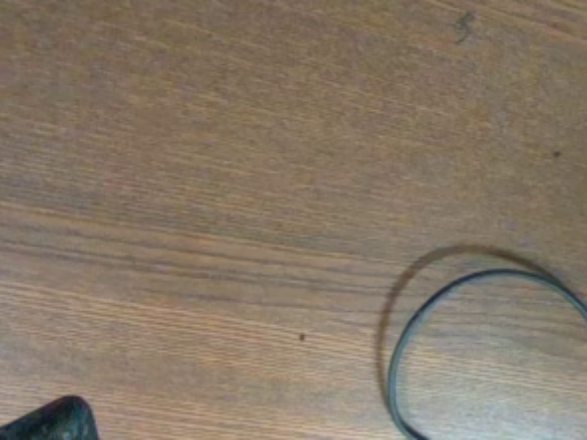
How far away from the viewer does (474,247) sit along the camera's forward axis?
1.108 feet

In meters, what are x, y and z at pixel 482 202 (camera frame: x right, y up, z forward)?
(0.101, 0.010, 0.336)

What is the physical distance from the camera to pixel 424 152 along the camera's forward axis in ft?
1.09

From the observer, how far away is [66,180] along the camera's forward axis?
323 millimetres

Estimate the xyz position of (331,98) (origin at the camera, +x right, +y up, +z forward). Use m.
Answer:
(0.020, 0.061, 0.326)

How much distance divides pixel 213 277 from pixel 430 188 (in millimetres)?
118

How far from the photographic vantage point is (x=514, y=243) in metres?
0.34

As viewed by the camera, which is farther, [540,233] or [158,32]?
[540,233]

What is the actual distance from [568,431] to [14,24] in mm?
351

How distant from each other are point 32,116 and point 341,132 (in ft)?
0.46

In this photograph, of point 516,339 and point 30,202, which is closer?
point 30,202

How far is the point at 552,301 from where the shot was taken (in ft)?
1.13

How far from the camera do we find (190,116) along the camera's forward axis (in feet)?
1.06

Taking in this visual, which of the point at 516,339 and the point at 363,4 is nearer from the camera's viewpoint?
the point at 363,4

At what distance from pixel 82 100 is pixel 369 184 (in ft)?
0.46

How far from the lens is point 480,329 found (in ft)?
1.12

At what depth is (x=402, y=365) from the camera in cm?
34.2

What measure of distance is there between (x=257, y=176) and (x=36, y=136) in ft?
0.33

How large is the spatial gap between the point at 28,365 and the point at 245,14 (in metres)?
0.19

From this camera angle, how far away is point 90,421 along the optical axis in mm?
101

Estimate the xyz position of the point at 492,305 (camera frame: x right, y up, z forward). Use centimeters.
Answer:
(10.9, -4.7, 34.2)
